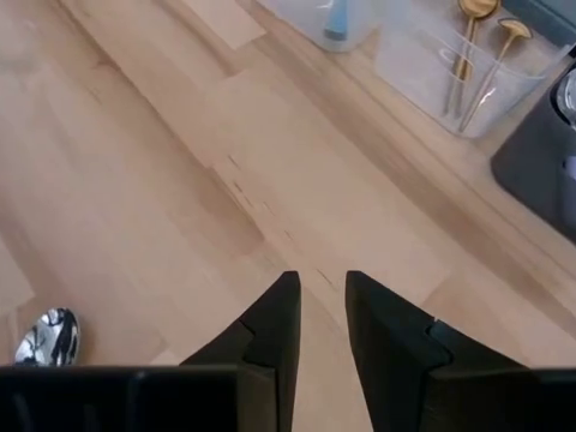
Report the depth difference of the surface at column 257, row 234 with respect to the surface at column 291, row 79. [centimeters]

-7.0

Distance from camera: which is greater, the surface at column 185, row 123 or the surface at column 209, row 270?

surface at column 185, row 123

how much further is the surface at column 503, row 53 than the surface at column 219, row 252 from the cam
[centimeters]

12.4

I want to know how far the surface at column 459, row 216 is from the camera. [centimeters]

30.5

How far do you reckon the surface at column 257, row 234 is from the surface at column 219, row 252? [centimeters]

3.0

